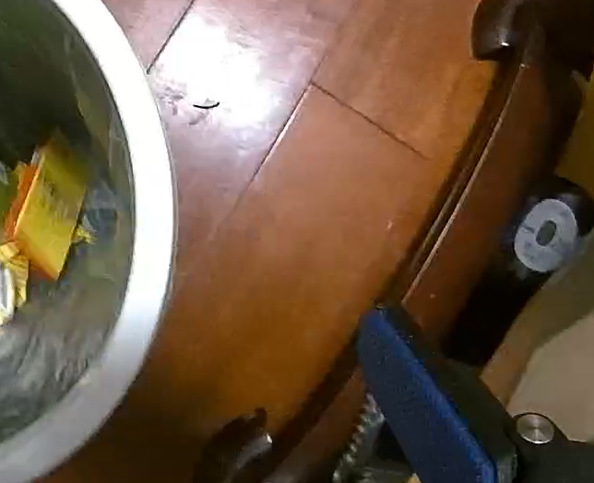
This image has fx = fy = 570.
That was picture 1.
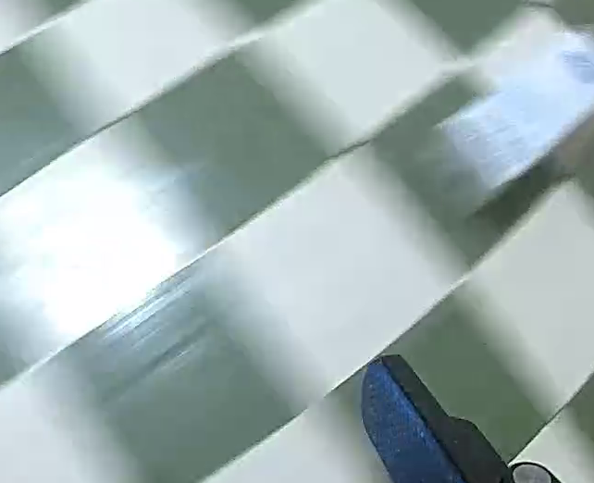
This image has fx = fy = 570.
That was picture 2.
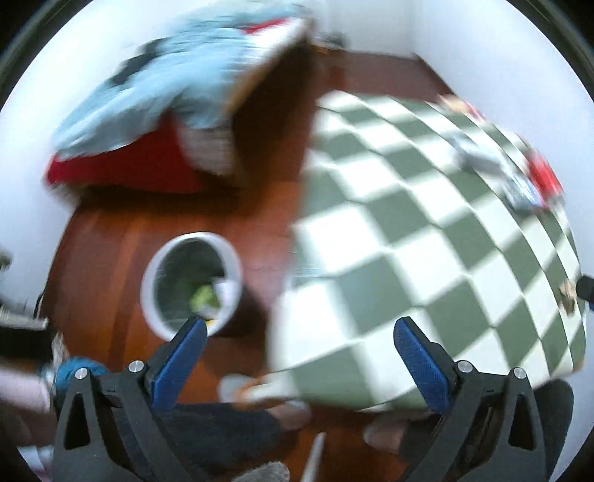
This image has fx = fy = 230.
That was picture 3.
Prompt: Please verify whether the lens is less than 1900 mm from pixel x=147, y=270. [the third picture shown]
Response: Yes.

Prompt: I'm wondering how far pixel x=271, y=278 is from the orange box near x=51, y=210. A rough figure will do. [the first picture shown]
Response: 188 mm.

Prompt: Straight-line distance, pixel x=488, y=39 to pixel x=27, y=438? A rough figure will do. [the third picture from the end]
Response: 487 mm.

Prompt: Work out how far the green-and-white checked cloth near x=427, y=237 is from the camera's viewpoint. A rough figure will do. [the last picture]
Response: 249 mm.

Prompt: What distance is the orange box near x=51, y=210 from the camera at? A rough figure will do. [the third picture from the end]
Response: 382 mm.

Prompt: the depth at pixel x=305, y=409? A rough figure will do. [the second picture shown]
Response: 220 mm.

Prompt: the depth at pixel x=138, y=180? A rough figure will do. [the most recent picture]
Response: 798 mm.

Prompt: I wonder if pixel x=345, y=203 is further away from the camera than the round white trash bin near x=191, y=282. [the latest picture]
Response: No.

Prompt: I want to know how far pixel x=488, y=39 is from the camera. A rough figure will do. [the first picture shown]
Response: 491 mm.

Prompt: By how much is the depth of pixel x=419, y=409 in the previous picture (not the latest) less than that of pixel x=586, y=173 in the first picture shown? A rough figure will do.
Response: 303 mm.

